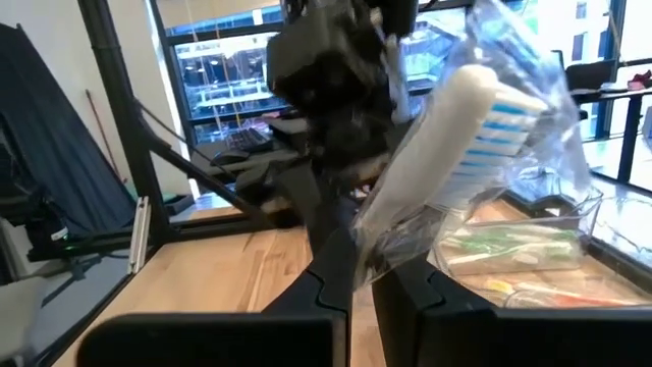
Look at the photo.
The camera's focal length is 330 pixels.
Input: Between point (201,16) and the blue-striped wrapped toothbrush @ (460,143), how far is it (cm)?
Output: 378.8
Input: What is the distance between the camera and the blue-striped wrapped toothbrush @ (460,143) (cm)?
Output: 6.9
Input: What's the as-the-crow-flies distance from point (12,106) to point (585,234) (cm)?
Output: 307.9
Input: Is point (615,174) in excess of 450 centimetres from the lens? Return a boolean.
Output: false
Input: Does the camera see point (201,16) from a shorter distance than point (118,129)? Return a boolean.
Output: false
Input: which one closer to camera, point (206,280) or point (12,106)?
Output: point (206,280)
